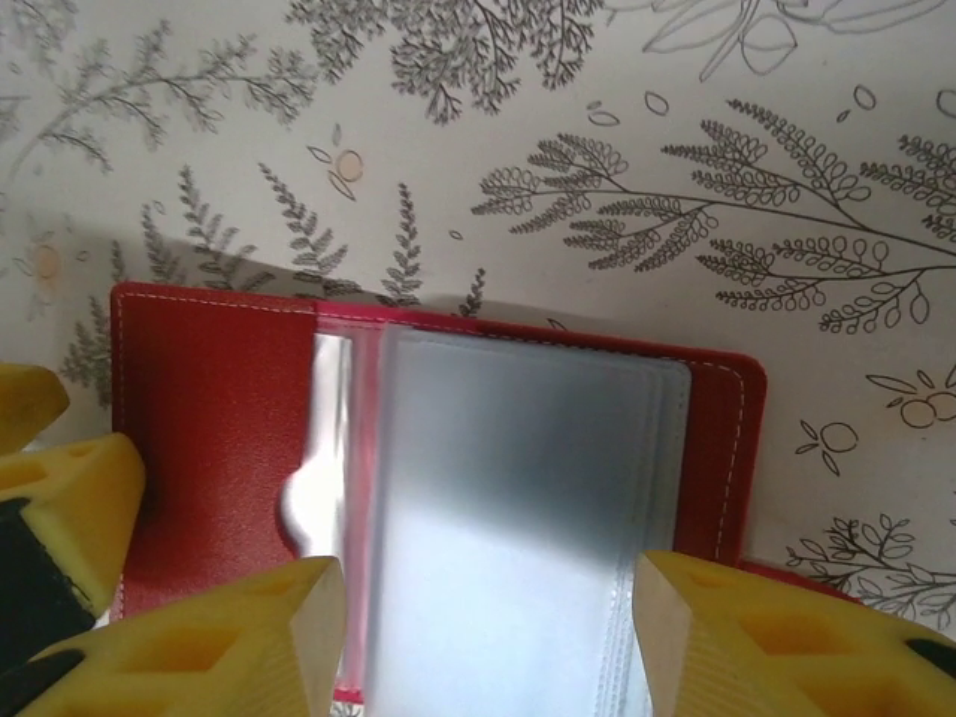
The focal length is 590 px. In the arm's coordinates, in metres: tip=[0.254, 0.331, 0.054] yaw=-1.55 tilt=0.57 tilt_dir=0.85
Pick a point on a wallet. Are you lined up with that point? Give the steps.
Wallet: at (510, 462)
Going straight down, the gripper lands at: (558, 511)
Gap right in the picture: about -0.011 m
Gap up in the picture: about 0.010 m
Picture right, in the arm's axes = (cos(yaw), sin(yaw)) = (cos(-1.55), sin(-1.55)) = (0.021, -1.000)
Picture up, in the arm's axes = (-sin(yaw), cos(yaw)) = (1.000, 0.021)
Move = gap right * picture right + gap up * picture up = -0.011 * (0.021, -1.000) + 0.010 * (1.000, 0.021) = (0.010, 0.011) m
Goal = tip + move = (0.254, 0.331) + (0.010, 0.011) = (0.264, 0.342) m
Distance to move = sqrt(0.010^2 + 0.011^2) = 0.015 m
Lined up (within 0.02 m)? 0.015 < 0.02, so yes
